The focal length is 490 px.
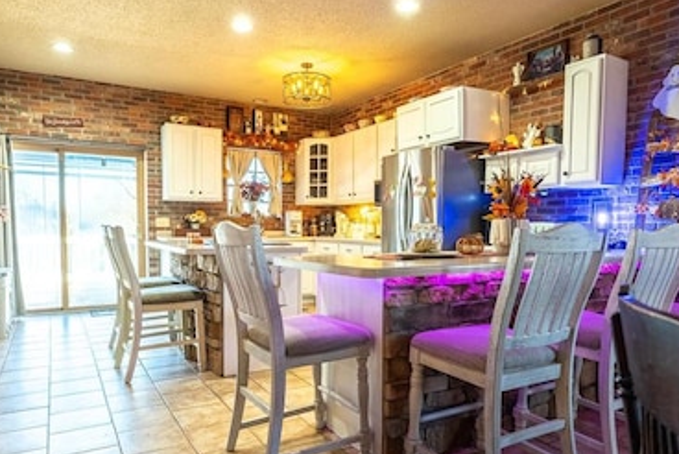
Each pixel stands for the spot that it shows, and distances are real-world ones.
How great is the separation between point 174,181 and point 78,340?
2.13 metres

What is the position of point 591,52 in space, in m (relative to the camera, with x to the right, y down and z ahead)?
(1.84, -1.26, 3.62)

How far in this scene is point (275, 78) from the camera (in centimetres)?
537

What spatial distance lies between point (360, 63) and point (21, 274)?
14.5 ft

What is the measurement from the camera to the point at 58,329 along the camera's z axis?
4849 mm

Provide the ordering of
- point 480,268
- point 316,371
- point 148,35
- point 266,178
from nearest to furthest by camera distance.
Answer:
point 480,268 < point 316,371 < point 148,35 < point 266,178

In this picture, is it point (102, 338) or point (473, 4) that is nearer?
point (473, 4)

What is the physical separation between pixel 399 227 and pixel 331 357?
3042 mm

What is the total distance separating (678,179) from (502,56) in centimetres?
199

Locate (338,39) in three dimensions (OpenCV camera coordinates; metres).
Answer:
(-0.01, -1.60, 4.29)

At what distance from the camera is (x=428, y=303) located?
217 cm

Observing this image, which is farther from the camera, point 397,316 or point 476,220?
point 476,220

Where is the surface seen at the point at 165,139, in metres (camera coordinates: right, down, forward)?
(-2.05, -1.01, 5.78)

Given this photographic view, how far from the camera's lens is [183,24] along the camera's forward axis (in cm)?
398

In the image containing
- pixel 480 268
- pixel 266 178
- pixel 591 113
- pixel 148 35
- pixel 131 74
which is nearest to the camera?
pixel 480 268

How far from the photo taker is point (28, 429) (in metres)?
2.50

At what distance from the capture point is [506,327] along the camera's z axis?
5.47ft

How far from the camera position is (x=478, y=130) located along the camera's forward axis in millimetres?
4376

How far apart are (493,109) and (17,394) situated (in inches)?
169

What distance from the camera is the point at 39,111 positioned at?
539cm

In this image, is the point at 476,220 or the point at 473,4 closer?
the point at 473,4

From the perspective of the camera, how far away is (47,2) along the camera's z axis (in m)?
3.61

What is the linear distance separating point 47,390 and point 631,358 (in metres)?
3.42
